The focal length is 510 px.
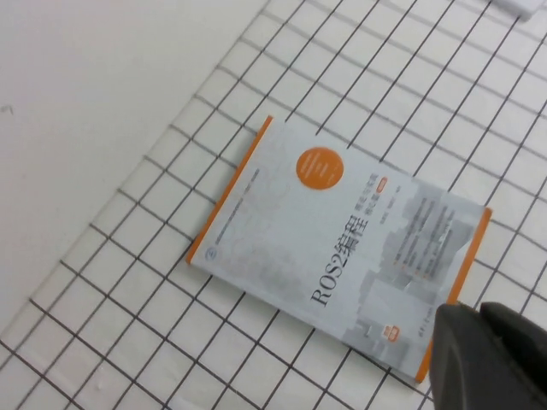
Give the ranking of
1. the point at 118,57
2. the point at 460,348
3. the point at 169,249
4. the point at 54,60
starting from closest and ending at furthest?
the point at 460,348
the point at 54,60
the point at 118,57
the point at 169,249

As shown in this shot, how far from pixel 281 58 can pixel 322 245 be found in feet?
0.846

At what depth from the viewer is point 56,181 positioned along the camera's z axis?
1.602ft

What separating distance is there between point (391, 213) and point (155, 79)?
0.935ft

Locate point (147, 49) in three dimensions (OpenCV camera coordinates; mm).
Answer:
(-123, -152, 500)

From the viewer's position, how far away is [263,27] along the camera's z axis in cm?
66.4

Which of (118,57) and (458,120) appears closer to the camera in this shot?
(118,57)

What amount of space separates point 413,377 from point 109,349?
0.981 feet

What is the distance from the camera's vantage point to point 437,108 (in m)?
0.606

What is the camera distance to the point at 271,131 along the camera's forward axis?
58.8 cm

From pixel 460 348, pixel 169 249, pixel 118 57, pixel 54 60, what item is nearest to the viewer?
pixel 460 348

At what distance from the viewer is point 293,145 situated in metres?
0.578

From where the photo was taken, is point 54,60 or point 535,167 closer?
point 54,60

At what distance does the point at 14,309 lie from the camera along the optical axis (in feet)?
1.737

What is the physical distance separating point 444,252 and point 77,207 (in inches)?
14.99

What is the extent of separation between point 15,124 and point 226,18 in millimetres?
286

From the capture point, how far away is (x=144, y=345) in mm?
521

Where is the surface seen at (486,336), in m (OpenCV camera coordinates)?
(0.038, 0.023, 0.093)

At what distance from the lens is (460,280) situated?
0.508m

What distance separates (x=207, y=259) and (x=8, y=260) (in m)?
0.186

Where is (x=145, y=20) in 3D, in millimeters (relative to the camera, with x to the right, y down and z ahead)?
(-118, -172, 473)

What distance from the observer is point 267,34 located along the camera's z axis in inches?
26.00

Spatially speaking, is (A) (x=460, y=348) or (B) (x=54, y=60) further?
(B) (x=54, y=60)
